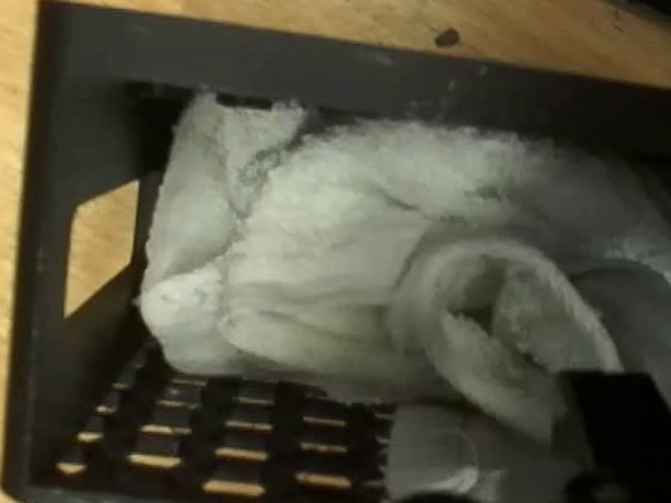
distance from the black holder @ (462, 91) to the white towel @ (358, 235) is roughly 4.9 centimeters
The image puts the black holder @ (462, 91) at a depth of 16.5 centimeters.
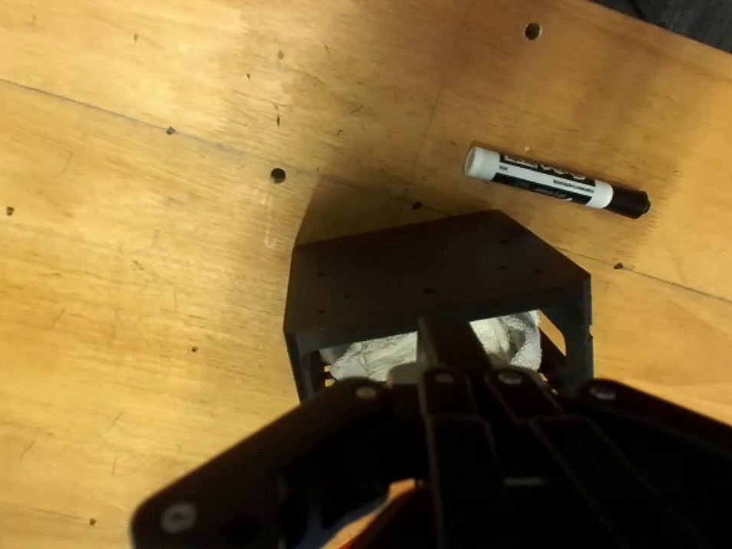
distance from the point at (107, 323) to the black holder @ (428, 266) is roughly 22.5 centimeters
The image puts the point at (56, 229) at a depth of 34.7 centimeters.
